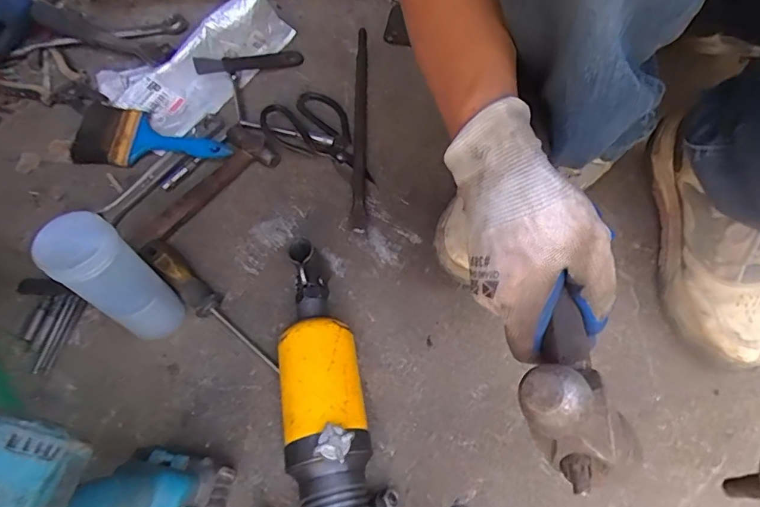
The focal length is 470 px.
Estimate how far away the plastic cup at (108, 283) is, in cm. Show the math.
Edges: (42, 226), (183, 322)
True span ≈ 15.5 cm
Span in pixels = √((183 − 42)² + (322 − 226)²) = 171 px
Distance = focal length × true span ÷ span in pixels = 470 × 15.5 ÷ 171 = 42.6 cm
